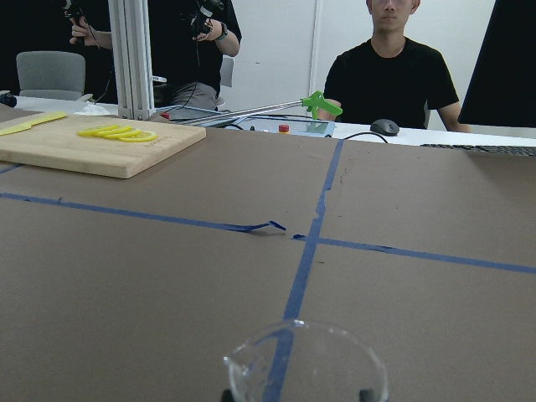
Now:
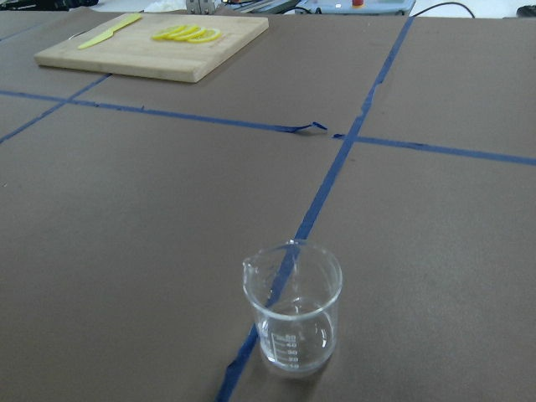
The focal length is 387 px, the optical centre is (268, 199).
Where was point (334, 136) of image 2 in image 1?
[294, 237]
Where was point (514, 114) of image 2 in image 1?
[465, 221]
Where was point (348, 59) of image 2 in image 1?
[291, 167]
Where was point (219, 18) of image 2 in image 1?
[154, 124]
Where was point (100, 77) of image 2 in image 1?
[7, 167]
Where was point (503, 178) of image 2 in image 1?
[484, 282]
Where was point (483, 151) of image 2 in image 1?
[452, 255]
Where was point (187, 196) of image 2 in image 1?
[116, 304]
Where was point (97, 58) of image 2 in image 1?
[7, 147]
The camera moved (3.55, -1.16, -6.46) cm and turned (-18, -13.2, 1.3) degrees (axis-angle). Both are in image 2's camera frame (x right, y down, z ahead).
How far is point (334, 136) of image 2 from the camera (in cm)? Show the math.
Same point in image 1: (294, 237)
Lens distortion: small
With the camera's turn undone = (294, 237) rotated by (18, 13.2, -1.3) degrees = (388, 111)
Shift in x = 388 - 334 = 54 px
Pixels from centre = 388 - 268 = 120 px
Depth = (focal length × move right - pixels from centre × move ahead) / shift = (387 × 3.55 - 120 × (-6.46)) / 54 = (1373.85 - (-775.2)) / 54 = 2149.05 / 54 = 39.8 cm
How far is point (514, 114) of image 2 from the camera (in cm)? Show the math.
Same point in image 1: (465, 221)
Lens distortion: small
With the camera's turn undone = (465, 221) rotated by (18, 13.2, -1.3) degrees = (605, 83)
Shift in x = 605 - 514 = 91 px
Pixels from centre = 605 - 268 = 337 px
Depth = (focal length × move right - pixels from centre × move ahead) / shift = (387 × 3.55 - 337 × (-6.46)) / 91 = (1373.85 - (-2177.02)) / 91 = 3550.87 / 91 = 39.0 cm
